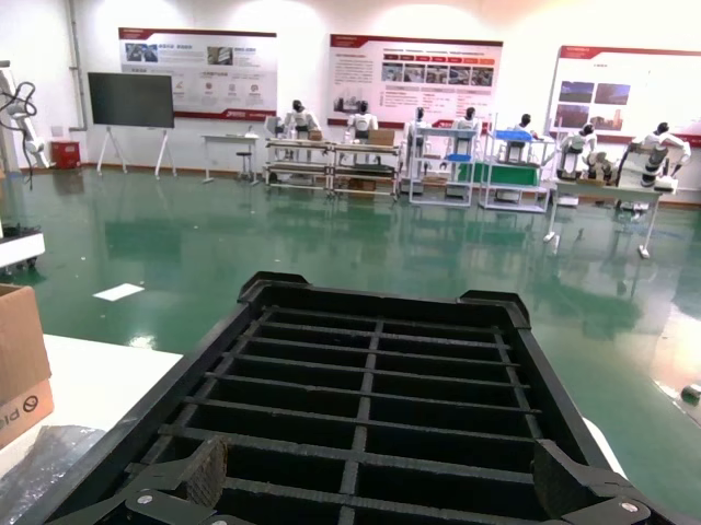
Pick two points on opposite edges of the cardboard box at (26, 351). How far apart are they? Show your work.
Real size ≈ 16.8 cm
Edge pixels: (26, 287), (26, 430)
Size in pixels = 430 - 287 = 143 px
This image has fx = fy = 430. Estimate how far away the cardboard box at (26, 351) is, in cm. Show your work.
Depth = focal length · real size / size in pixels = 430 · 16.8 / 143 = 50.5 cm
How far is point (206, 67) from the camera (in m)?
6.196
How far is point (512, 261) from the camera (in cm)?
376.1
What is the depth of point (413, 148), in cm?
576.2
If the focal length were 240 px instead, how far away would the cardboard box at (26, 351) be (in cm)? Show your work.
Depth = focal length · real size / size in pixels = 240 · 16.8 / 143 = 28.2 cm
